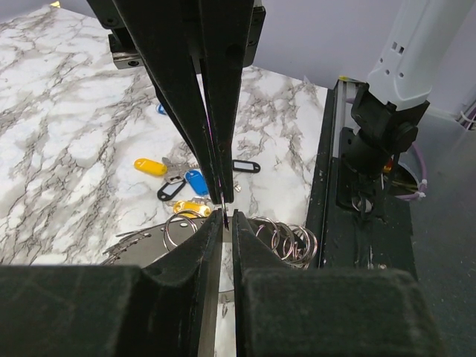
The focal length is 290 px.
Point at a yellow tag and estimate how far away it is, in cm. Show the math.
Location: (149, 166)
Endpoints: (135, 162), (166, 172)
Size in the image = √((166 − 135)² + (172 − 162)²) = 33 px
Real size ≈ 4.8 cm
Depth = focal length × real size ÷ size in the image = 290 × 4.8 ÷ 33 = 42.2 cm
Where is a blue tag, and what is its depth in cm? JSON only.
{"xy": [194, 176], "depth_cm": 41.4}
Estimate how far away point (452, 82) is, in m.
0.621
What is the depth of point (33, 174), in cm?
37.4
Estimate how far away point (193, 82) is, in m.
0.117
